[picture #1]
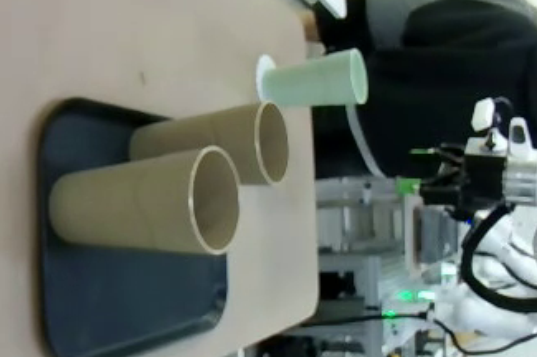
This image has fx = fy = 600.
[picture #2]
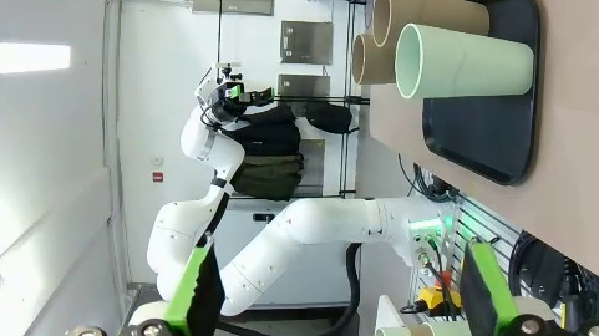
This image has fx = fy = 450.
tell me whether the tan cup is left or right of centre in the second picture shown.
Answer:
right
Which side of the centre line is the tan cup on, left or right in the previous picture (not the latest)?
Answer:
left
